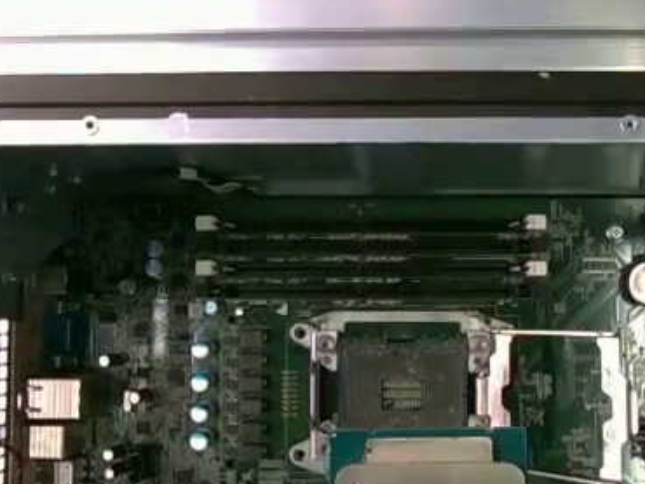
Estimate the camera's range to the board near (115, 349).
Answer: ~13.0 inches.
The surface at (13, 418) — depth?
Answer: ~11.7 inches.
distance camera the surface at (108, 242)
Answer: ~13.2 inches.
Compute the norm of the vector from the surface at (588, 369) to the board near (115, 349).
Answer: ~8.6 inches.
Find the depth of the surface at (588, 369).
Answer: ~12.1 inches.
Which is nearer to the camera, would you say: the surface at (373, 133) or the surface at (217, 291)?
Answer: The surface at (373, 133).
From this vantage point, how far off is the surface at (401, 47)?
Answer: ~13.7 inches.
